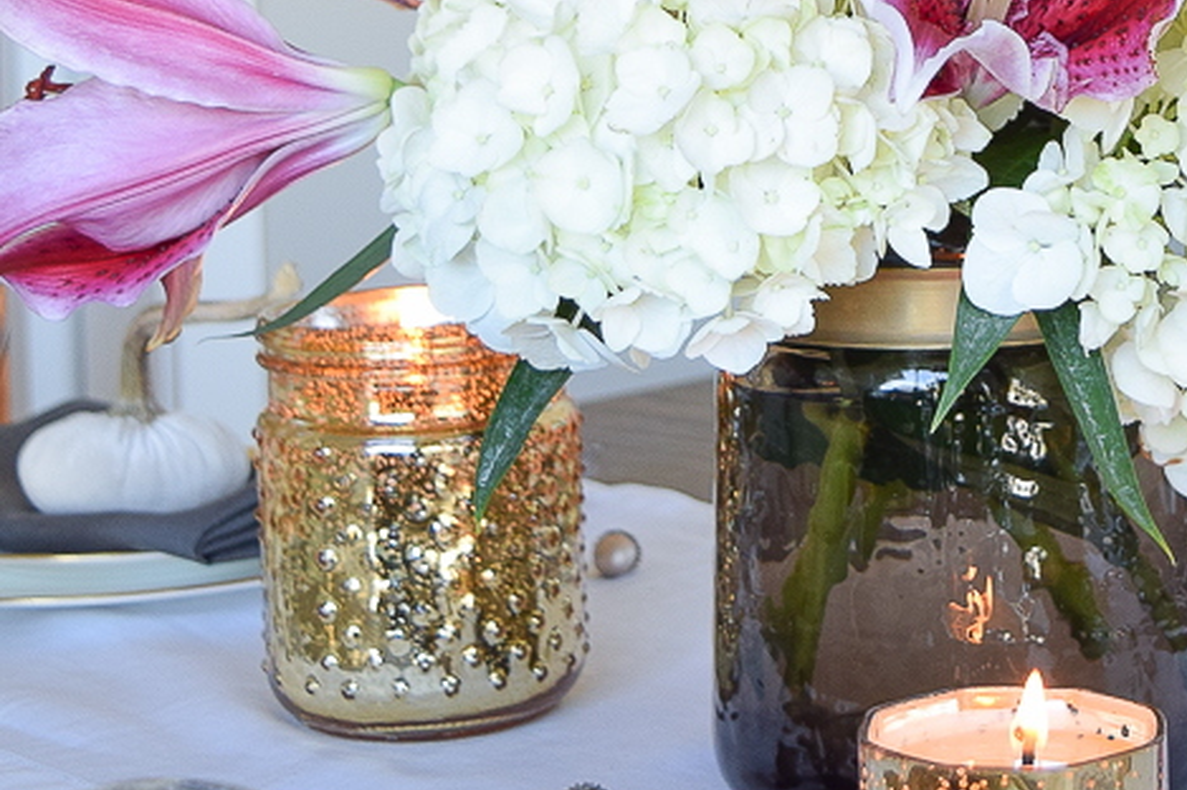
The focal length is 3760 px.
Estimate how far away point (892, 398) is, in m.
0.927
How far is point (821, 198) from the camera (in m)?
0.850
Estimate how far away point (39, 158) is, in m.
0.865
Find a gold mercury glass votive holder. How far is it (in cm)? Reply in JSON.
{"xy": [411, 527], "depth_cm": 100.6}
